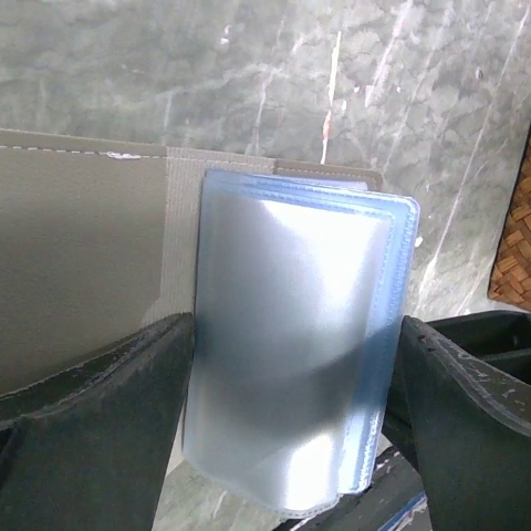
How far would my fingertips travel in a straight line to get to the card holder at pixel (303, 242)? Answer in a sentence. From the fingertips, the distance to the card holder at pixel (303, 242) comes to 0.033 m.
